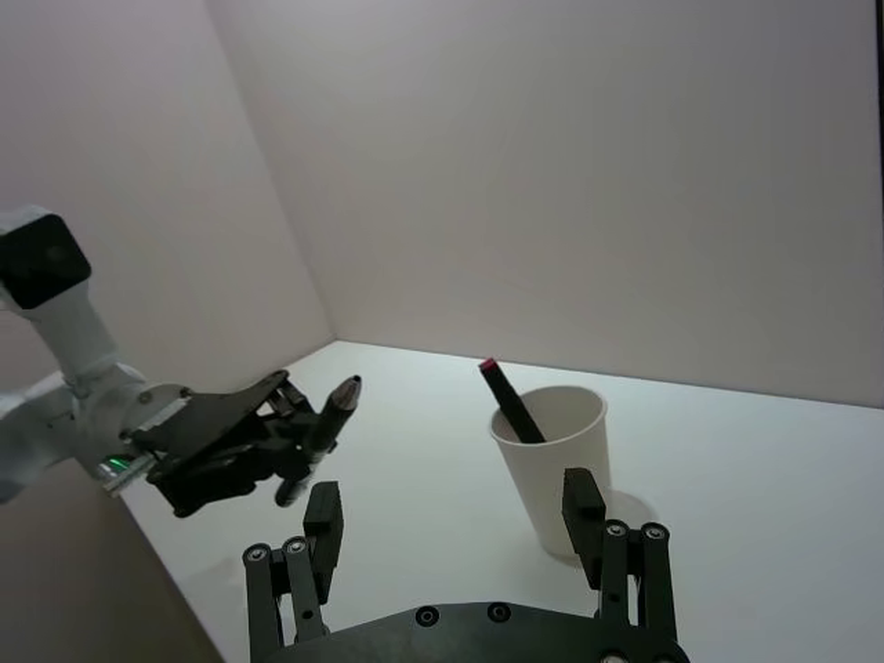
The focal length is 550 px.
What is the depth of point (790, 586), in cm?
34.5
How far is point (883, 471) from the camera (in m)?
0.404
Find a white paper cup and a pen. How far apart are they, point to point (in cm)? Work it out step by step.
White paper cup: at (569, 413), depth: about 43.8 cm
Pen: at (511, 404), depth: about 41.5 cm
Difference across the image: about 5.1 cm
Depth difference = 43.8 - 41.5 = 2.3 cm
Straight-line distance = sqrt(difference across the image^2 + depth difference^2) = sqrt(5.1^2 + 2.3^2) = 5.6 cm
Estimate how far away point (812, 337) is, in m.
0.481
